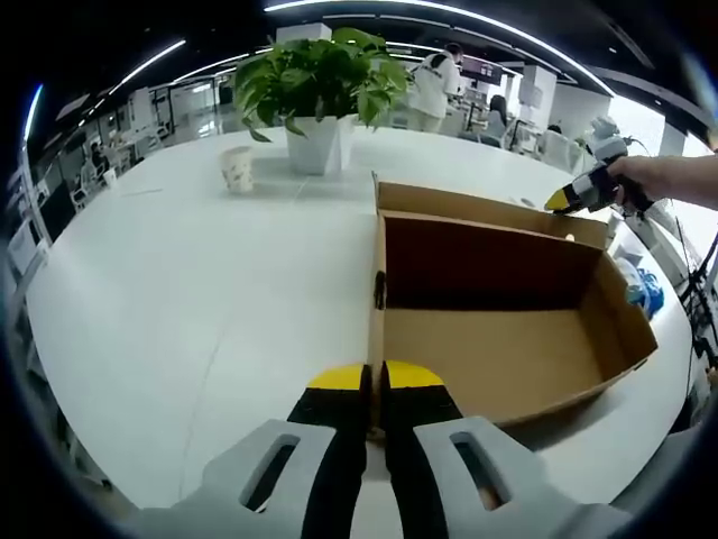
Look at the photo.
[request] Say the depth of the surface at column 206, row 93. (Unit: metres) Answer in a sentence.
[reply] The camera is separated from the surface at column 206, row 93 by 3.702 m.
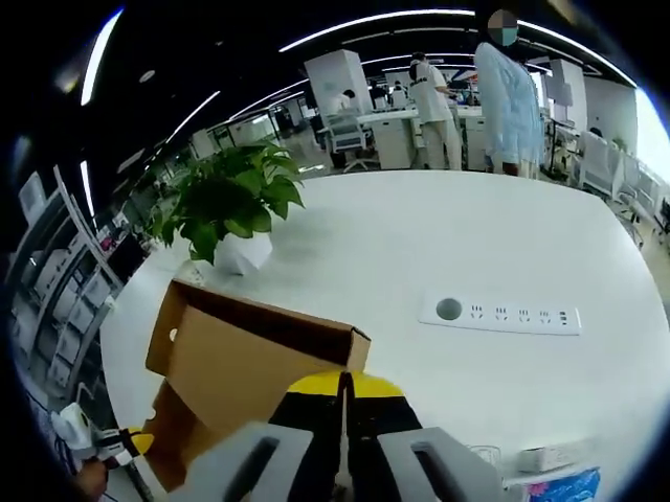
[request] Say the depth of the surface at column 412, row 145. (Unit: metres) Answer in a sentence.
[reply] The camera is separated from the surface at column 412, row 145 by 2.661 m.
